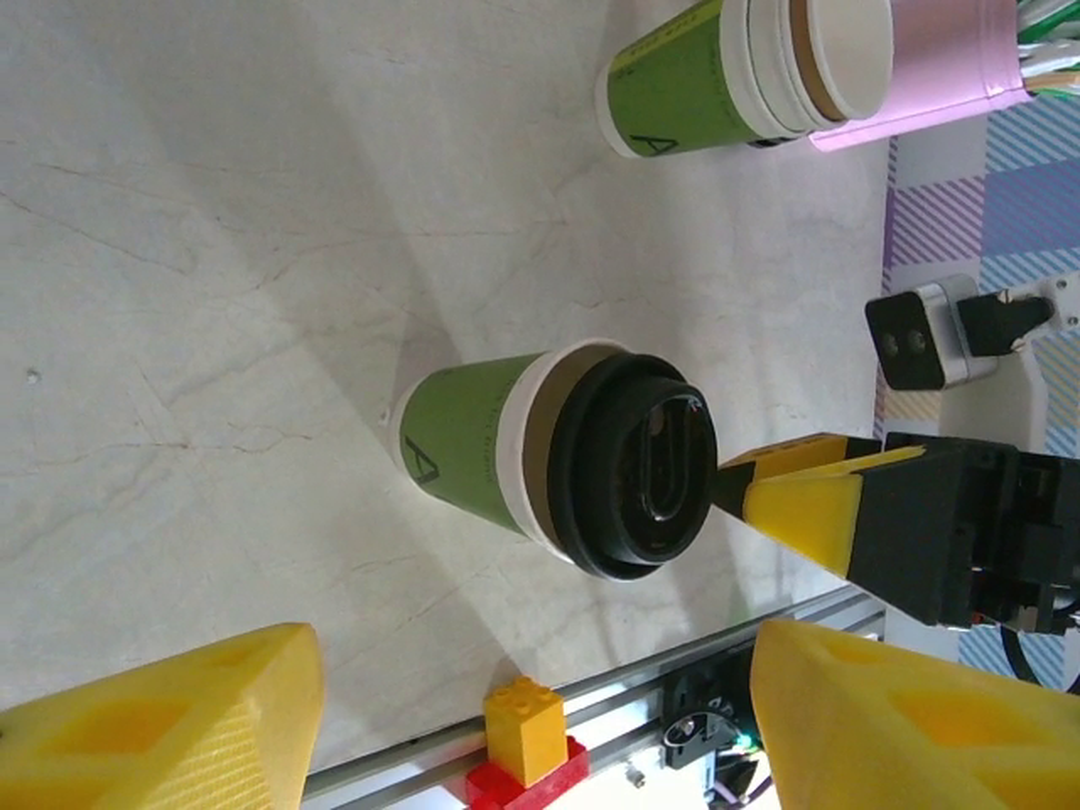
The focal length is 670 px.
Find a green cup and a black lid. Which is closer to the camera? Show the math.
Green cup: pixel (680, 91), depth: about 35.0 cm
Black lid: pixel (631, 464), depth: about 23.0 cm
Compare the depths: 23.0 < 35.0
Answer: black lid
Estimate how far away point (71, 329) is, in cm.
23.1
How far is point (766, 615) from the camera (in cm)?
57.6
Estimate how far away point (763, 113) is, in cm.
32.8
